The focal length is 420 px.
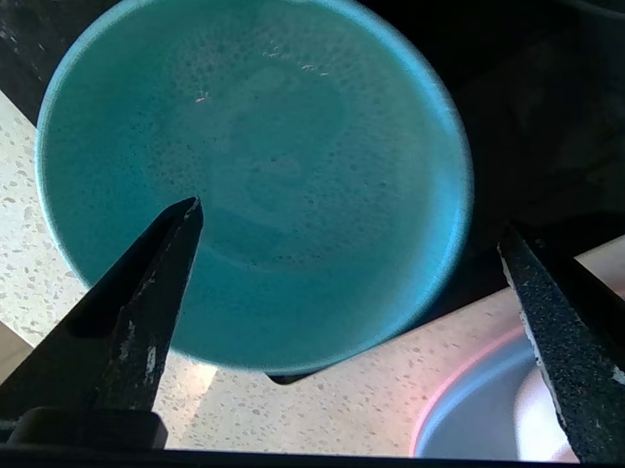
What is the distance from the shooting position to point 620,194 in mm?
176

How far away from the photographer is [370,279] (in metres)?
0.15

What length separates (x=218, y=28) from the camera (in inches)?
4.99

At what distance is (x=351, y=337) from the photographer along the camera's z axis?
13.5 cm

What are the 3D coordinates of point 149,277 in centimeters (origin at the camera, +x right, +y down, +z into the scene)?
(-3.4, 0.9, 8.9)

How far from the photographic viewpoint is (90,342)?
74 mm

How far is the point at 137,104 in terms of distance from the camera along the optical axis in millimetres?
135

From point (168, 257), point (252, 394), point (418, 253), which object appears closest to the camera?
point (168, 257)

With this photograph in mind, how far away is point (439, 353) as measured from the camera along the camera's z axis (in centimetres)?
21.7

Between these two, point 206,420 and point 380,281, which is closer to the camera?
point 380,281

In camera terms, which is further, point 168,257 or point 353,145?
point 353,145

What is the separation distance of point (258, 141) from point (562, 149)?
11.9 centimetres

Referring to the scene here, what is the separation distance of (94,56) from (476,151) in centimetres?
13.4

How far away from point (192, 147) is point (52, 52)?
6.1 cm

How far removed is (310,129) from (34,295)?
0.15 meters

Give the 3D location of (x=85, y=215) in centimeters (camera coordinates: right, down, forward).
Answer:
(-7.1, -0.6, 13.2)

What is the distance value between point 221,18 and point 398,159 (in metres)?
0.07

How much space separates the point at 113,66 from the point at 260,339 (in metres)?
0.09

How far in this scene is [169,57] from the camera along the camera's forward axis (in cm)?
12.8

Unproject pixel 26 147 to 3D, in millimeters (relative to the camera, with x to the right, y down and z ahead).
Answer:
(-115, -35, 170)

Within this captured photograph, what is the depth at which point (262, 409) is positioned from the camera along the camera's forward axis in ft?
0.78

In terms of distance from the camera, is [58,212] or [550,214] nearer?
[58,212]

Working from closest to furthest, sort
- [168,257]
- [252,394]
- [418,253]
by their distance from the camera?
[168,257], [418,253], [252,394]
